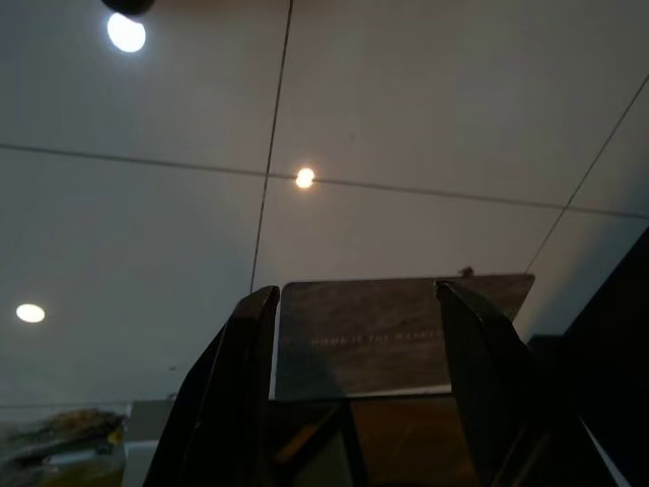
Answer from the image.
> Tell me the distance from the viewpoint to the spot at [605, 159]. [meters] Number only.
0.751
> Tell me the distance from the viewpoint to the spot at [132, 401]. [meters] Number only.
0.876
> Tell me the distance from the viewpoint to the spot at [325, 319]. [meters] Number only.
0.836
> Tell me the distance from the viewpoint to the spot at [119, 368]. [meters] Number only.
0.821
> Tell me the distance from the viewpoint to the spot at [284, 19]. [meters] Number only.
0.509
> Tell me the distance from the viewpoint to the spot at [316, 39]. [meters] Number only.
0.527
